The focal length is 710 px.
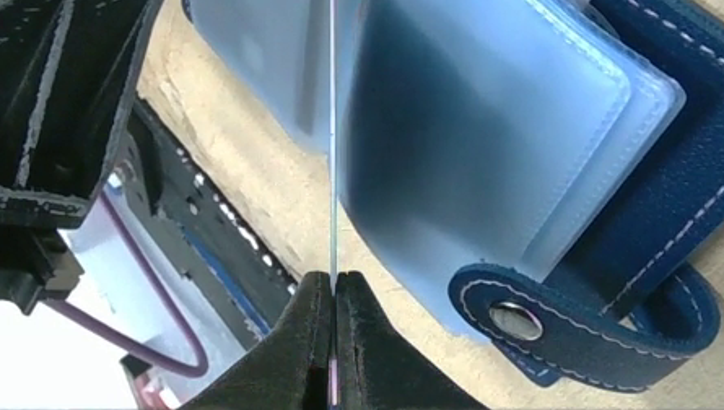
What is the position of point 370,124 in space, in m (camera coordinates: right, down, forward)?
(0.002, -0.018, 0.159)

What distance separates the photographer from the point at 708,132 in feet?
0.337

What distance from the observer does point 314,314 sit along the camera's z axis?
0.374ft

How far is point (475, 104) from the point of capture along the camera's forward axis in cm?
12.6

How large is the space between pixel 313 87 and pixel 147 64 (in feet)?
0.517

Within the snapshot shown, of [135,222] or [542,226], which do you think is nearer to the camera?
[542,226]

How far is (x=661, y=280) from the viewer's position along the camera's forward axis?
12.2 cm

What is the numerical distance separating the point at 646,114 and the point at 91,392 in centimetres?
89.4

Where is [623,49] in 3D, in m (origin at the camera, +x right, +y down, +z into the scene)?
(0.035, -0.021, 0.096)

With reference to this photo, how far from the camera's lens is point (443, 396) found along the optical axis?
0.083 meters

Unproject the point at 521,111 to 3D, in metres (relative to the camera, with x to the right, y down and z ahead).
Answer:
(0.026, -0.015, 0.117)

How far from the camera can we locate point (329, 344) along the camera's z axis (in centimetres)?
10.3

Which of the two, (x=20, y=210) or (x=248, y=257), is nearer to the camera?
(x=20, y=210)

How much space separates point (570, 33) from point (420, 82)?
0.133 feet

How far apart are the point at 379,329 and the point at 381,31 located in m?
0.062

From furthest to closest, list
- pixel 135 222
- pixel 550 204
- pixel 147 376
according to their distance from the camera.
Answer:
pixel 147 376 → pixel 135 222 → pixel 550 204

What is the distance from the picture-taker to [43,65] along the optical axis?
0.541ft

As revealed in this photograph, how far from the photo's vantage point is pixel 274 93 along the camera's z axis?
0.637 feet

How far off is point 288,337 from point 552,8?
0.060 metres

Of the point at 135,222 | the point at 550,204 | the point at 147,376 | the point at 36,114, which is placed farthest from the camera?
the point at 147,376

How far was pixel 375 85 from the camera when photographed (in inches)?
5.92

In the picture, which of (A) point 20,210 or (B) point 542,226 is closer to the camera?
(B) point 542,226

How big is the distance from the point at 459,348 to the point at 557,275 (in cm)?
7.4
